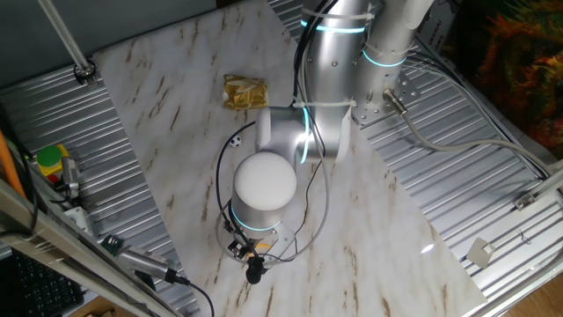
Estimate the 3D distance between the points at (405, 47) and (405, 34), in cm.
5.2
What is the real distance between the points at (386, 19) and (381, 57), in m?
0.12
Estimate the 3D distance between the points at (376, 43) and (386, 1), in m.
0.12
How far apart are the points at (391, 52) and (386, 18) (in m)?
0.10
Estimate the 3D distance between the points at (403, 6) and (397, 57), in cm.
18.2
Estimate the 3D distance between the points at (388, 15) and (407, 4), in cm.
7.1
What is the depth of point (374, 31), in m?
1.02
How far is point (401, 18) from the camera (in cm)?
94.1
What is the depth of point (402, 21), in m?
0.95
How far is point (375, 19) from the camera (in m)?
1.01
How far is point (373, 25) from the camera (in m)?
1.02
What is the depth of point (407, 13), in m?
0.92
